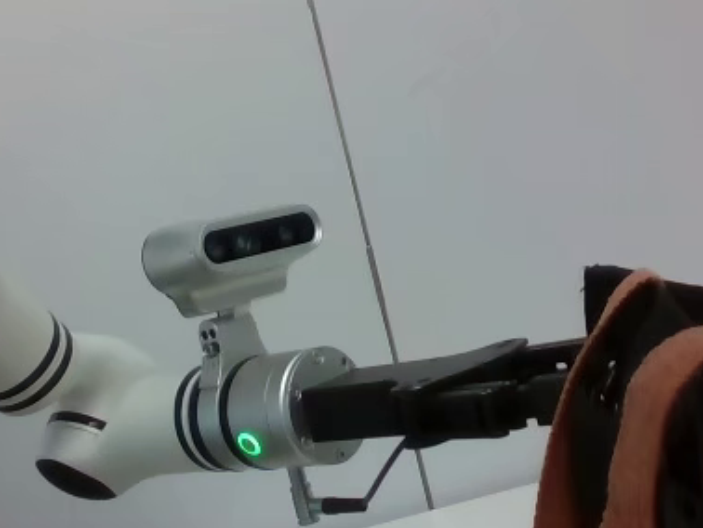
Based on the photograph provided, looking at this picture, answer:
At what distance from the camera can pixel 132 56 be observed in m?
0.811

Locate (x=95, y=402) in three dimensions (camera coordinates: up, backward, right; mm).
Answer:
(-78, -629, -145)

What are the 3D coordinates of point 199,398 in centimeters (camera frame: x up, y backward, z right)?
(-7.1, -59.0, -8.0)

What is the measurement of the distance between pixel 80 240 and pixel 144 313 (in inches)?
2.77

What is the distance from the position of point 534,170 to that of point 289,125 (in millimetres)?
187

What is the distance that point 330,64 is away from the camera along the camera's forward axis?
828 mm

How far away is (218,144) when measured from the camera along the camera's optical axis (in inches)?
32.40

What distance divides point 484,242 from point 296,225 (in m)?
0.296

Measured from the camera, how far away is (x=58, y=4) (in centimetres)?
80.2

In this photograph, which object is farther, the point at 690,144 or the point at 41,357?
the point at 690,144

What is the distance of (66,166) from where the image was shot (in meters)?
0.813

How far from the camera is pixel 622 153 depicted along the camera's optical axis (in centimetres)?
86.0

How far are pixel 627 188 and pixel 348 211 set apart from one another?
211mm

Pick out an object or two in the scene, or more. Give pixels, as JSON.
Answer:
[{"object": "orange strap", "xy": [627, 527]}]

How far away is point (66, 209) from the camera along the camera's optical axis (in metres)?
0.816

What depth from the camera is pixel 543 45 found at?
2.771 ft

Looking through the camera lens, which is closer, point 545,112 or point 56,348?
point 56,348
